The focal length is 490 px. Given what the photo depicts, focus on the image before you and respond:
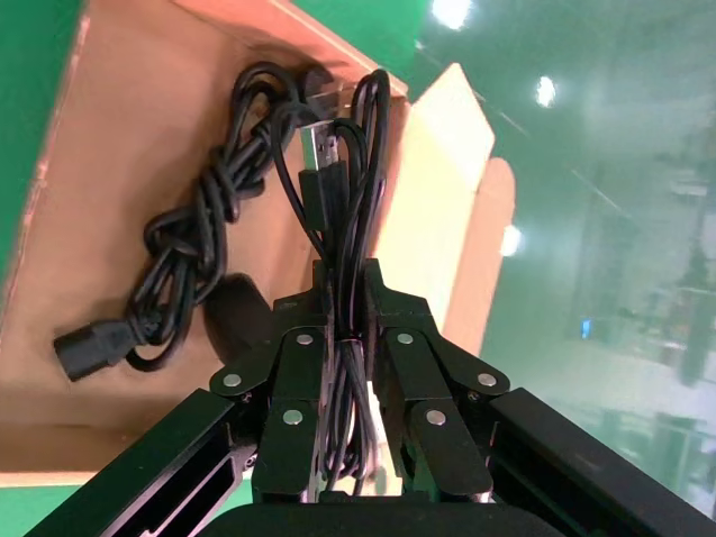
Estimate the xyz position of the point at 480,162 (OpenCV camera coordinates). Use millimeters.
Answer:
(96, -84, 397)

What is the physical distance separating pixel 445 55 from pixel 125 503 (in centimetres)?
39.8

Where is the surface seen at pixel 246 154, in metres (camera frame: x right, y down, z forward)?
(-0.058, -0.059, 0.252)

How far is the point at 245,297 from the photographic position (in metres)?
0.258

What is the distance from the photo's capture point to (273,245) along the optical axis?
287 mm

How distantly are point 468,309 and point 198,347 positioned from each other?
0.780 feet

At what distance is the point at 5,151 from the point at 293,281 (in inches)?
6.30

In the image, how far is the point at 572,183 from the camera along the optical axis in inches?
25.27

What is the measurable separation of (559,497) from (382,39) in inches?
12.70

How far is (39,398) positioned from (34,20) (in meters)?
0.168

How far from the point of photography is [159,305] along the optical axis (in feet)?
0.778

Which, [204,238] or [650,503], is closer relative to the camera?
[650,503]

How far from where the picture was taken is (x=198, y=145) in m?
0.252

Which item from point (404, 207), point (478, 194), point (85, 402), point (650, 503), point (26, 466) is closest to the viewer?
point (650, 503)

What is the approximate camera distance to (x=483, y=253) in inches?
16.74

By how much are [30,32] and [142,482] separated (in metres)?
0.213

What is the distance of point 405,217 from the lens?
0.340 metres

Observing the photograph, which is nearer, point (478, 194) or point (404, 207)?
point (404, 207)

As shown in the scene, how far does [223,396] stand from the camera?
0.097 meters

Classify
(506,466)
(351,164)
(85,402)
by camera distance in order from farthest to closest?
1. (85,402)
2. (351,164)
3. (506,466)

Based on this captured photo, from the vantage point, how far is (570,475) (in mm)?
82

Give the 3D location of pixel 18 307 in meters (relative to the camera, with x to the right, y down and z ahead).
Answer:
(-0.150, 0.017, 0.204)

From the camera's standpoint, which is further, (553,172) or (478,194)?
(553,172)
